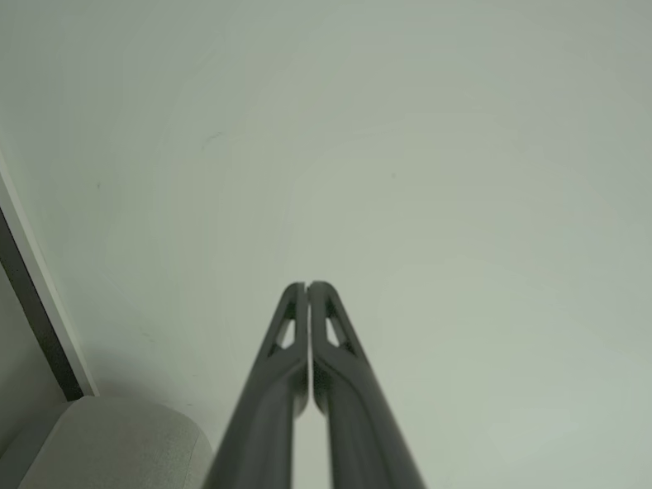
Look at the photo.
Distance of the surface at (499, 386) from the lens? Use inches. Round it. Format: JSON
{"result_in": 31}
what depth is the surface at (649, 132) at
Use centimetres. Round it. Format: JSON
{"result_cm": 55}
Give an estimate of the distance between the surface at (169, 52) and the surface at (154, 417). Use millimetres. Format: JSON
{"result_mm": 557}
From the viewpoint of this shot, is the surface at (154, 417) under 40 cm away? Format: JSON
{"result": false}
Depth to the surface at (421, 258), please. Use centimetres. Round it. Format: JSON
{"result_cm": 65}
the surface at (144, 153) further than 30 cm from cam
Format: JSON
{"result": true}
